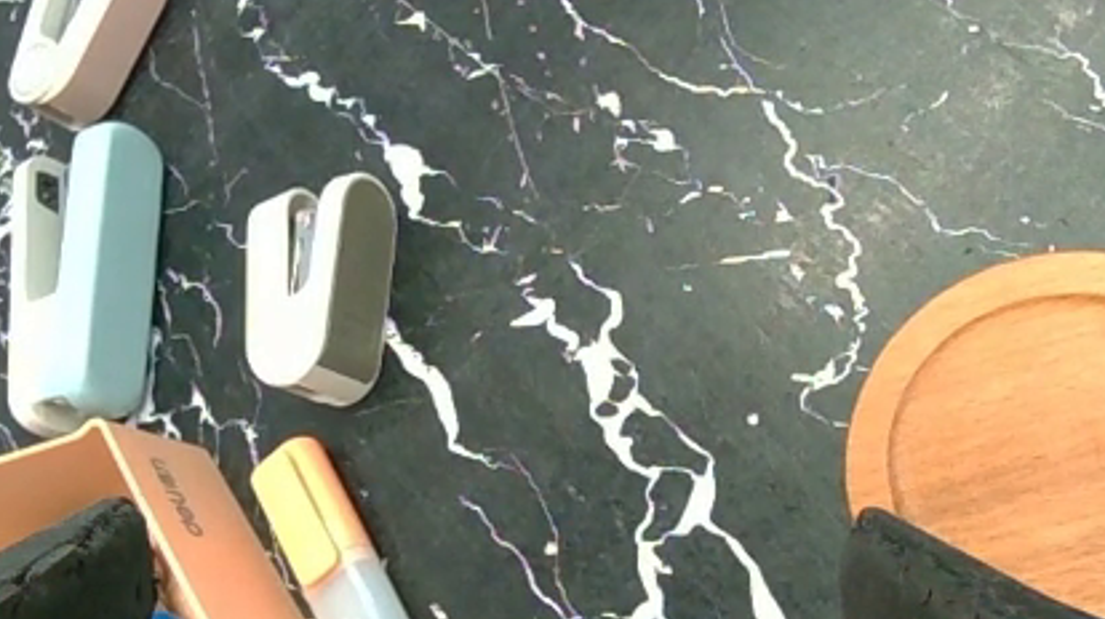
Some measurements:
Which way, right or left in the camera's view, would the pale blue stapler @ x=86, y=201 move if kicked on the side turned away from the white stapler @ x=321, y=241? right
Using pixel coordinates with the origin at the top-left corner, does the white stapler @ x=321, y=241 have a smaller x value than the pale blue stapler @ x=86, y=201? no
